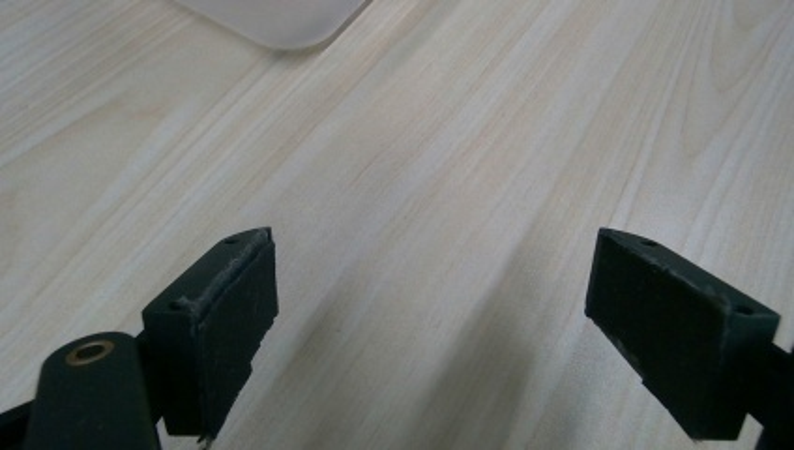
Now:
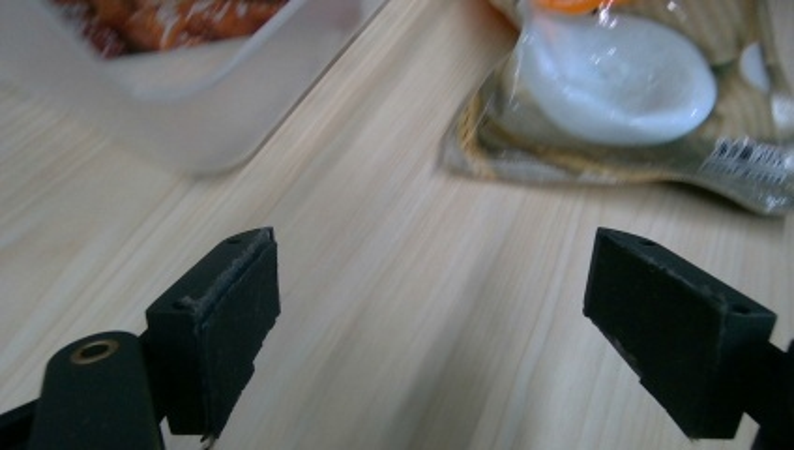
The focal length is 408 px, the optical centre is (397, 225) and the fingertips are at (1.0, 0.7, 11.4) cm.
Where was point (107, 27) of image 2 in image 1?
out of view
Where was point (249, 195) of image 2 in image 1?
[328, 77]
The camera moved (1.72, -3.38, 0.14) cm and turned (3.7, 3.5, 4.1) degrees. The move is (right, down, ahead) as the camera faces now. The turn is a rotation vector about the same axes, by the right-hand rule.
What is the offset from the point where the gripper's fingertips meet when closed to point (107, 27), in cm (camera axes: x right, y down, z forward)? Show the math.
In image 1: out of view, so can't triangulate
Depth by eye ≈ 17.0 cm
Right of the camera ≈ -12.2 cm
Down from the camera ≈ -8.4 cm
From the fingertips = (right, down, depth) − fingertips = (-12.2, -8.4, 17.0) − (1.0, 0.7, 11.4) = (-13.2, -9.1, 5.6) cm
Between the fingers? no
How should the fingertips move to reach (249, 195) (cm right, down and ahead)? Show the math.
In image 1: (328, 77)
Lens distortion: small
Without the rotation = (328, 77) rotated by (-3.7, -3.5, -4.1) degrees = (294, 111)
Shift in y = 111 − 195 = -84 px
Pixels from centre = 111 − 225 = -114 px
Depth = (focal length × move down − pixels from centre × move ahead) ÷ shift = (408 × (-3.38) − (-114) × 0.14) ÷ (-84) = (-1379.04 − (-15.96)) ÷ (-84) = -1363.08 ÷ (-84) = 16.2 cm
Right of the camera = (x − centre x) × depth ÷ focal length = (249 − 397) × 16.2 ÷ 408 = -5.9 cm
Down from the camera = (y − centre y) × depth ÷ focal length = (195 − 225) × 16.2 ÷ 408 = -1.2 cm
From the fingertips = (right, down, depth) − fingertips = (-5.9, -1.2, 16.2) − (1.0, 0.7, 11.4) = (-6.9, -1.9, 4.8) cm
Between the fingers? no
